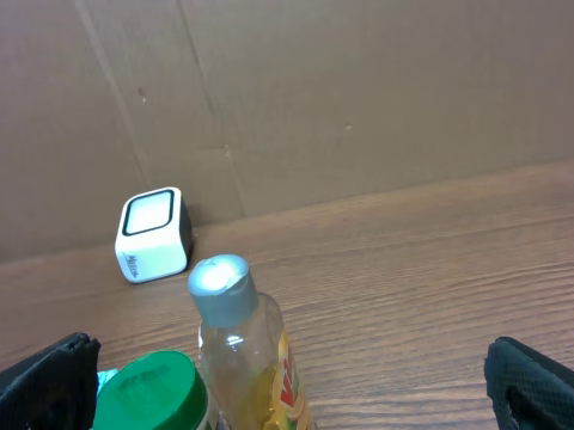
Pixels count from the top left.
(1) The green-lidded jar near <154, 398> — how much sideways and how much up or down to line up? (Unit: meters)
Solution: left by 0.089 and down by 0.127
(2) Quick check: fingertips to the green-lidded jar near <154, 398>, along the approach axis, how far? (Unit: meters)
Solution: 0.093
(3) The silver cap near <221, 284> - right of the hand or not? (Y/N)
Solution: N
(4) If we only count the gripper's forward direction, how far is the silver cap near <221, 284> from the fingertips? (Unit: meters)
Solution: 0.080
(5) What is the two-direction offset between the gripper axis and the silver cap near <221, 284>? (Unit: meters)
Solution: left by 0.038 and down by 0.036
